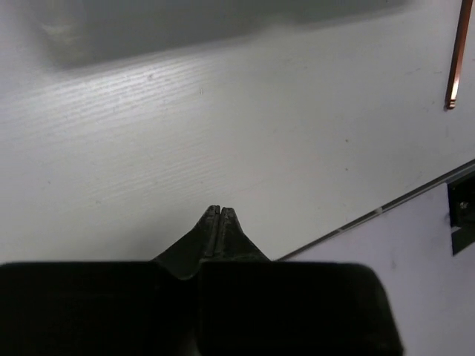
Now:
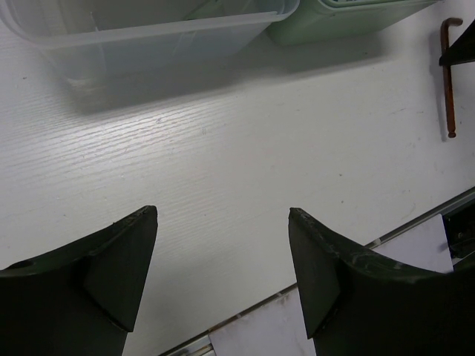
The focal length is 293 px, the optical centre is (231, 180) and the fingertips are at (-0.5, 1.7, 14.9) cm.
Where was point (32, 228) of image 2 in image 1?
[14, 196]
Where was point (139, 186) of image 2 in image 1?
[130, 151]
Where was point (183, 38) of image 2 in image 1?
out of view
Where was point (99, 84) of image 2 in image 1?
[80, 33]
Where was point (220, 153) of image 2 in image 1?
[218, 116]
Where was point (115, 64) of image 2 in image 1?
[96, 7]
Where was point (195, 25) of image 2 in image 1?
out of view
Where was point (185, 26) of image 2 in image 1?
out of view
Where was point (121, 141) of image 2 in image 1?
[108, 100]
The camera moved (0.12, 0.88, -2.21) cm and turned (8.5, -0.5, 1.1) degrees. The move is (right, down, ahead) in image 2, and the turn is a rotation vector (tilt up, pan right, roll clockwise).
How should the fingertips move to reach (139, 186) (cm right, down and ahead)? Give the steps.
Same point in image 1: (130, 151)
Lens distortion: small, but the shift is too small to rely on once the turn is undone
Depth by eye ≈ 29.2 cm
Right of the camera = (x − centre x) × depth ÷ focal length = (139 − 231) × 29.2 ÷ 293 = -9.2 cm
Down from the camera = (y − centre y) × depth ÷ focal length = (186 − 180) × 29.2 ÷ 293 = 0.6 cm
Offset = (right, down, depth) − fingertips = (-9.2, 0.6, 29.2) − (-0.5, 1.7, 14.9) = (-8.7, -1.1, 14.3) cm
Is that point where the fingertips would close? no
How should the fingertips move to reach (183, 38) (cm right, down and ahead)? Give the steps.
Same point in image 1: out of view, so can't triangulate
Depth by eye ≈ 23.2 cm
Right of the camera ≈ -3.9 cm
Down from the camera ≈ -11.4 cm
Offset = (right, down, depth) − fingertips = (-3.9, -11.4, 23.2) − (-0.5, 1.7, 14.9) = (-3.4, -13.1, 8.3) cm
Is that point where the fingertips would close? no
